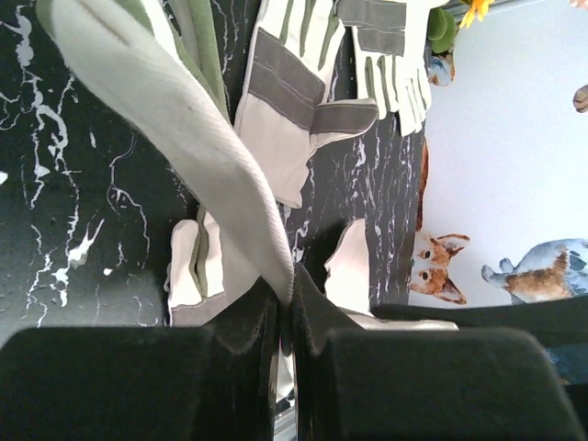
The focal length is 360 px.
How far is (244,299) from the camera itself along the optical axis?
9.9cm

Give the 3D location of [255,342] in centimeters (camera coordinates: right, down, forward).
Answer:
(-0.6, 2.2, 6.8)

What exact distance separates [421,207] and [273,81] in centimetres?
55.8

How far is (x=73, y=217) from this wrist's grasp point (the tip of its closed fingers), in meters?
0.18

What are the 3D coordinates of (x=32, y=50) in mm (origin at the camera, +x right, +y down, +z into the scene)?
(-156, -107, 219)

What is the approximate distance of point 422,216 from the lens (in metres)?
0.81

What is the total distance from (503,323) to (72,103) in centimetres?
29.6

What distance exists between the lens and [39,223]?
0.23 metres

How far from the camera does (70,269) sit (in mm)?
246

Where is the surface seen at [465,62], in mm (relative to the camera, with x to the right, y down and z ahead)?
(383, -347, 765)

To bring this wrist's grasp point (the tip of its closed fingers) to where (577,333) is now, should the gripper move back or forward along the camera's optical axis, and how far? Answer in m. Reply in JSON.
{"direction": "forward", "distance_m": 0.024}

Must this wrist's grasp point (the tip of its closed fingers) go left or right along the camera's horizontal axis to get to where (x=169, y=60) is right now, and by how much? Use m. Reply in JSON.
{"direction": "left", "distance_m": 0.032}

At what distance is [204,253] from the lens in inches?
12.57

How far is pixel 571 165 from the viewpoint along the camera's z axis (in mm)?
643

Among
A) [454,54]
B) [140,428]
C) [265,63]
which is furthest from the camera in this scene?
[454,54]

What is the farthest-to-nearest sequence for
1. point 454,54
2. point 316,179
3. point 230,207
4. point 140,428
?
point 454,54, point 316,179, point 230,207, point 140,428

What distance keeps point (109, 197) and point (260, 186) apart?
19.4 cm

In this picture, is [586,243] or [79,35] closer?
[79,35]

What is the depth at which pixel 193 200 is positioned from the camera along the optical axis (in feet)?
1.05

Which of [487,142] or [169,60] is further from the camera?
[487,142]

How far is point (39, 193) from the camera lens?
0.751 ft

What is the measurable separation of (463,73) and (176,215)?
2.392 feet

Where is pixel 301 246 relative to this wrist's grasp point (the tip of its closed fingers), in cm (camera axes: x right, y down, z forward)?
(1.9, 1.0, 29.9)

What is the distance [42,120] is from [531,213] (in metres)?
0.77

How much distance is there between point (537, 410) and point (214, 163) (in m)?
0.10

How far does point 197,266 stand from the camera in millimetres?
318

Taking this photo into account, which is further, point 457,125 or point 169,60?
point 457,125
